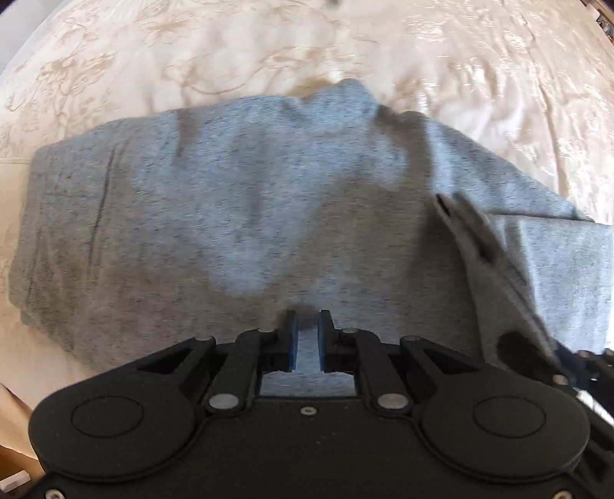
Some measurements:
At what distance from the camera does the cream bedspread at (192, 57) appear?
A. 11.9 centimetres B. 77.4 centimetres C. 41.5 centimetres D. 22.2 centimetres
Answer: D. 22.2 centimetres
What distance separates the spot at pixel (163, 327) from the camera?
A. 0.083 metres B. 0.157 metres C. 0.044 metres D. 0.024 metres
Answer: B. 0.157 metres
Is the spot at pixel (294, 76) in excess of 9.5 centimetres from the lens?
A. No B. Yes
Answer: B. Yes
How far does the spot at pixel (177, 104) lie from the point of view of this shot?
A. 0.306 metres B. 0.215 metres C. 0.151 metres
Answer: B. 0.215 metres
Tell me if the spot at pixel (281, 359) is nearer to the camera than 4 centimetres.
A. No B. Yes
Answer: A. No
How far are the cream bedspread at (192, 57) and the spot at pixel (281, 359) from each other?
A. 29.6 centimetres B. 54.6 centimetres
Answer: A. 29.6 centimetres
